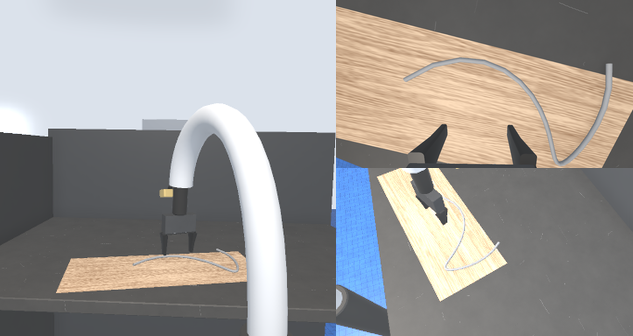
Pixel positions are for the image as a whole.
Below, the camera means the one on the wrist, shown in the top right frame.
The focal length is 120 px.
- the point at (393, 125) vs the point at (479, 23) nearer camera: point at (479, 23)
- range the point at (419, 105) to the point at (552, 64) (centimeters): 20.8
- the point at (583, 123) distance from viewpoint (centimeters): 19.1
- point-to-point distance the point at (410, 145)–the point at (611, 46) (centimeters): 33.7
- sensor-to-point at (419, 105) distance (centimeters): 19.2
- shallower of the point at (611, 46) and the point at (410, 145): point at (611, 46)
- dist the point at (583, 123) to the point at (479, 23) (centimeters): 21.6
